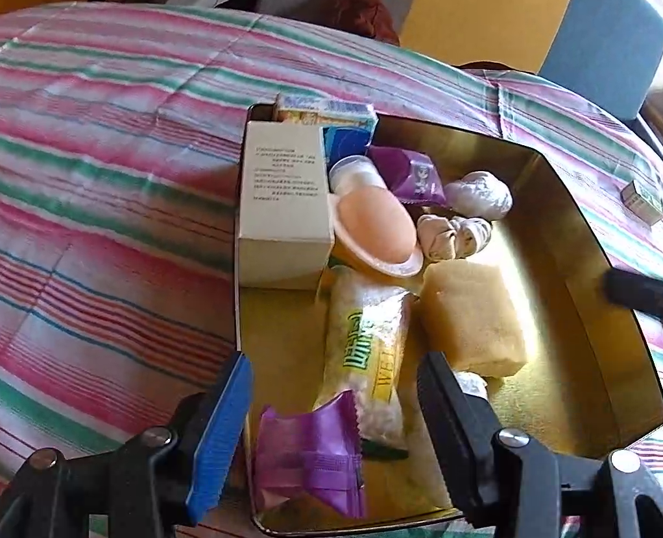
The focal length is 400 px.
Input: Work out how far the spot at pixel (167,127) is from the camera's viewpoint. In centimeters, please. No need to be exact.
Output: 31
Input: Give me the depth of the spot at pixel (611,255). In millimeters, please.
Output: 373
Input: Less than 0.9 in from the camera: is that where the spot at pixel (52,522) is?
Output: nope
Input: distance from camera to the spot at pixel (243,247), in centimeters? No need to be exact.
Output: 20
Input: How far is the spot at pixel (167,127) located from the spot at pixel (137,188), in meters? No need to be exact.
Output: 0.08
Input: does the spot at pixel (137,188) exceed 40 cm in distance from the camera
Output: nope
